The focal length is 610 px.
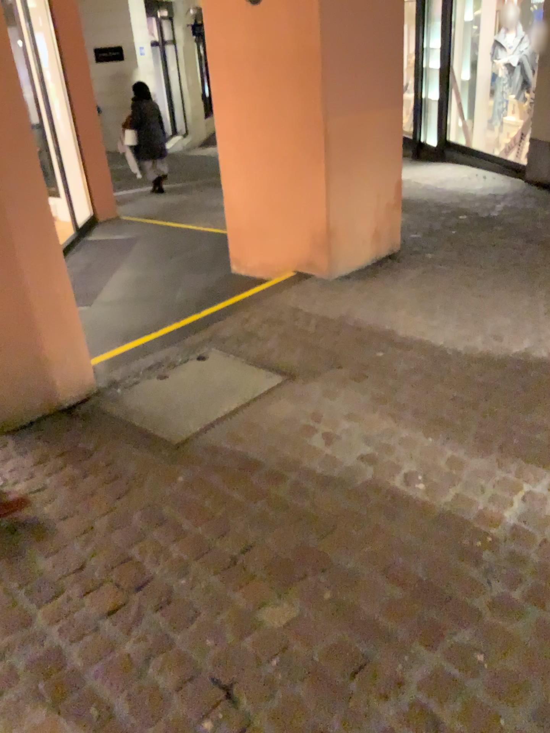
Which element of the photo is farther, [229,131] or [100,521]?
[229,131]

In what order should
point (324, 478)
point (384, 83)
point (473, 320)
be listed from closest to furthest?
point (324, 478), point (473, 320), point (384, 83)

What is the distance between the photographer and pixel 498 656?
1531 mm

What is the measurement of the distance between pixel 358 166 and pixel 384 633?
10.7ft

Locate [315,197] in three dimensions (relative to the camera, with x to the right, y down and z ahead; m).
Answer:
(0.27, -1.06, 4.02)

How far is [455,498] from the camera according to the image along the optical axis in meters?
2.10

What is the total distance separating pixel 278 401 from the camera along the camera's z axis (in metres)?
2.75

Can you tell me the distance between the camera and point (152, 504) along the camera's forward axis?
211 centimetres

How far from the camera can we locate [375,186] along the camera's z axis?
14.5 ft

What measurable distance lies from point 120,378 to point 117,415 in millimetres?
355

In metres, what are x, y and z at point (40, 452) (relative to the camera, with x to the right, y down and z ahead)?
(-0.91, 0.37, 2.40)

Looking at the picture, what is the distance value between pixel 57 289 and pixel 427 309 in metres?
2.16

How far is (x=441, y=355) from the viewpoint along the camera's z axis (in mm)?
3113

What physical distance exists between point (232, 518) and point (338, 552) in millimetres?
376

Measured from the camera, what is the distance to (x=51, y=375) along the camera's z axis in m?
2.65

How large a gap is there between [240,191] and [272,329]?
144cm

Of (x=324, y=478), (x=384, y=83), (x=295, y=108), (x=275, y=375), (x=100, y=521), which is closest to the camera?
(x=100, y=521)

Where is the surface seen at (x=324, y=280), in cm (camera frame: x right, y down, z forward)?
(34, -53, 420)

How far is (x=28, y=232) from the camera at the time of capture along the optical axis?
2.43 meters

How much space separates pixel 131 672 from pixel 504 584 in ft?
3.41

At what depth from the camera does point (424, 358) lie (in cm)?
309

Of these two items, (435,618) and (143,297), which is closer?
(435,618)
